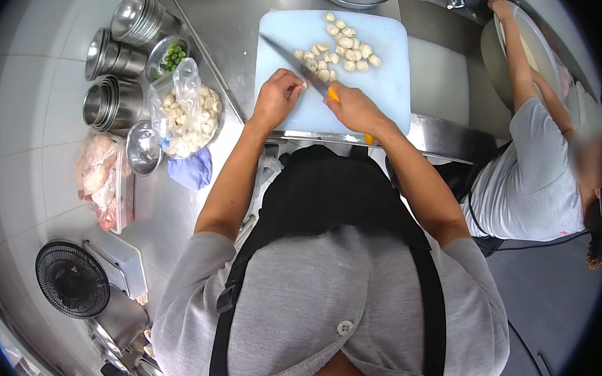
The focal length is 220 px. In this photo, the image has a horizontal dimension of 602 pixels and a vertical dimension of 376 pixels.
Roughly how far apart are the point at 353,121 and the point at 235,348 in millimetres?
362

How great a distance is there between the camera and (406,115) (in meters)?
0.470

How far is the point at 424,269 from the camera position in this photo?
6.90 inches

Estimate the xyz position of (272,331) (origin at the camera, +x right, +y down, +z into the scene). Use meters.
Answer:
(-0.018, 0.102, 0.127)

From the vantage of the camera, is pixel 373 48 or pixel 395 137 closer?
pixel 395 137

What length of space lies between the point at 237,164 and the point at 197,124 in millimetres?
189

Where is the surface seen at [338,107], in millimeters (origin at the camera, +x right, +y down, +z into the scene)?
(72, -153, 389)

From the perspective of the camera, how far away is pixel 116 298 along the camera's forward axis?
2.029 feet

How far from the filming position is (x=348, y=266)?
17.9 cm

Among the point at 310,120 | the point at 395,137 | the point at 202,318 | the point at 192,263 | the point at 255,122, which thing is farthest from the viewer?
the point at 310,120

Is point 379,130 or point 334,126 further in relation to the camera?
point 334,126

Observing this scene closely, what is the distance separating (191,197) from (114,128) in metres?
0.411

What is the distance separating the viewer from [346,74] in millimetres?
460

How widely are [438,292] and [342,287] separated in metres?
0.099

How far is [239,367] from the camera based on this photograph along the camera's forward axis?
107 millimetres

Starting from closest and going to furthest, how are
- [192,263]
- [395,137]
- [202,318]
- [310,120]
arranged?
[202,318] < [192,263] < [395,137] < [310,120]

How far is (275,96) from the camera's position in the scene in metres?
0.396

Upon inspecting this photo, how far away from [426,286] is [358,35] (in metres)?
0.537

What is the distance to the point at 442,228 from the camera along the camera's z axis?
30.5 centimetres

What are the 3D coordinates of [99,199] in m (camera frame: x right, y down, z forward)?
(-0.658, 0.039, 0.473)

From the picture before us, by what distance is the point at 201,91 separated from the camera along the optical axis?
46.4 centimetres

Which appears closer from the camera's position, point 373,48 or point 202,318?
point 202,318

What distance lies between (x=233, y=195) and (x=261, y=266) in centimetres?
23.9
